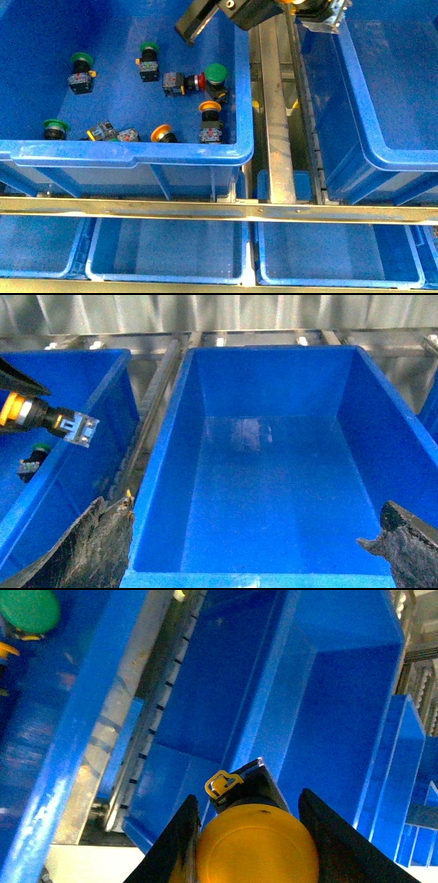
The approach-axis offset between the TCP and the large deep blue plastic box at column 254, row 585 is 6.4 centimetres.
Seen from the wrist camera, the large deep blue plastic box at column 254, row 585 sits off the gripper axis vertically, at 13.9 centimetres down.
